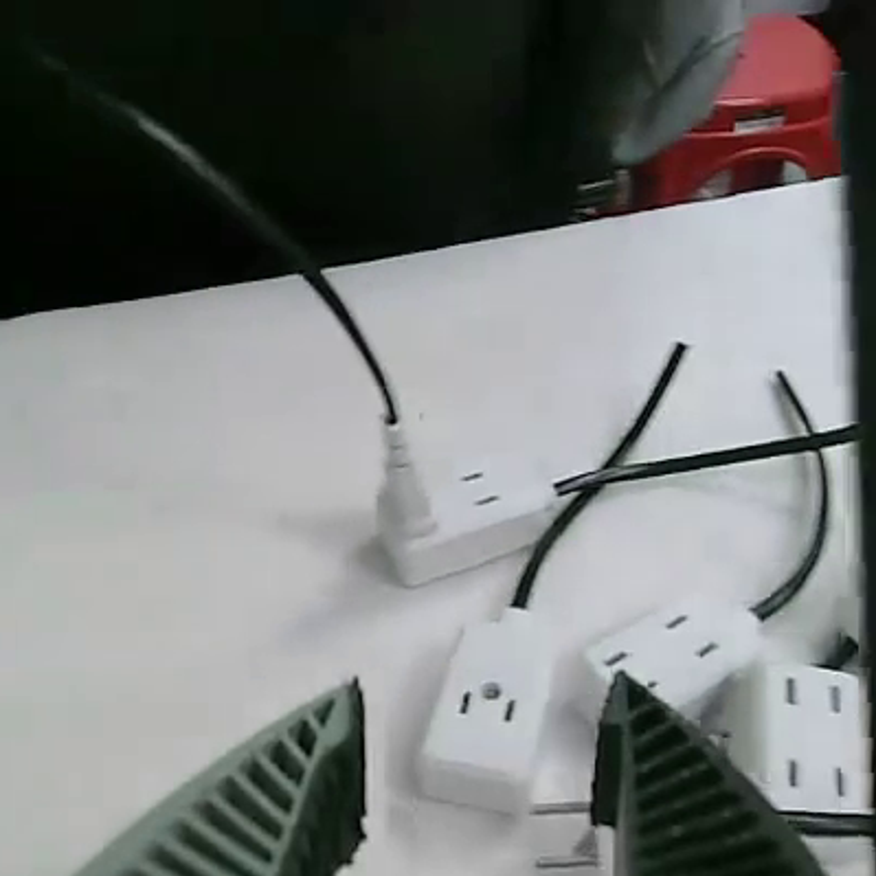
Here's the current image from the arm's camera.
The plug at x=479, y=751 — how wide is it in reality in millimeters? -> 27 mm
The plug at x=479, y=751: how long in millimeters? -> 53 mm
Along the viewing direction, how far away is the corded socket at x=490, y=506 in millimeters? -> 282 mm
